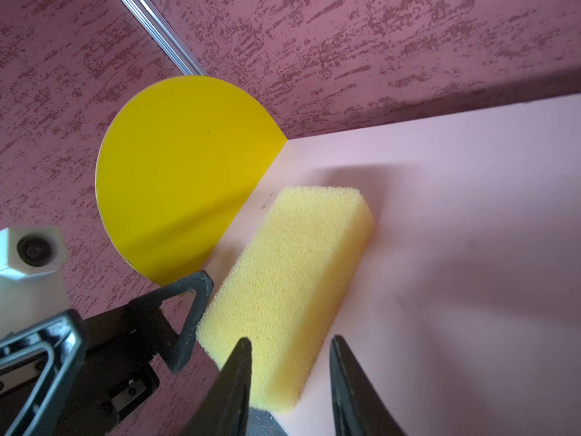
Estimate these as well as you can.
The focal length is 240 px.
What's the camera's distance to the spot at pixel (521, 243) (cm)? Round it. Reply in plain English.
=> 10 cm.
How far are the spot at pixel (116, 275) and the spot at pixel (93, 47) from each other (cm)? Round it. Reply in plain English.
=> Roughly 42 cm in a straight line.
The spot at pixel (454, 404) or the spot at pixel (116, 275), which one's closer? Reply in plain English.
=> I'd say the spot at pixel (454, 404).
